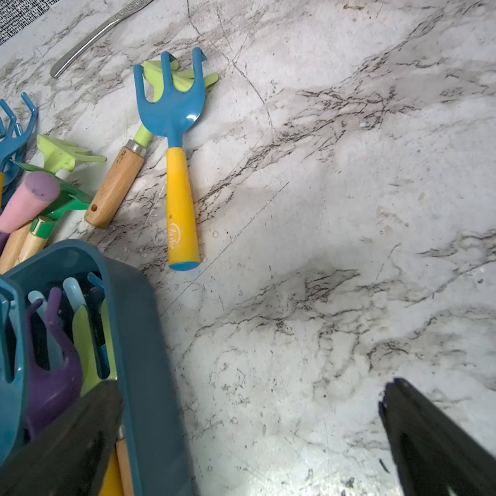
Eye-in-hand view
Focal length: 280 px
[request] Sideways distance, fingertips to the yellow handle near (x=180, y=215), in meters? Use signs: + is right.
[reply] -0.062
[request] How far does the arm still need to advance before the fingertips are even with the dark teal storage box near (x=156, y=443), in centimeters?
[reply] 4.1
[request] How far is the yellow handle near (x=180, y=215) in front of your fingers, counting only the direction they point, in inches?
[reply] 6.1
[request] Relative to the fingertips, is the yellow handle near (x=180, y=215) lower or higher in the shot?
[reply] higher
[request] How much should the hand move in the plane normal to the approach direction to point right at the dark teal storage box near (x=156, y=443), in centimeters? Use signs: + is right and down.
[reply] [-6.1, 9.8]
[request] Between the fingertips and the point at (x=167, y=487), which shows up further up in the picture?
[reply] the fingertips
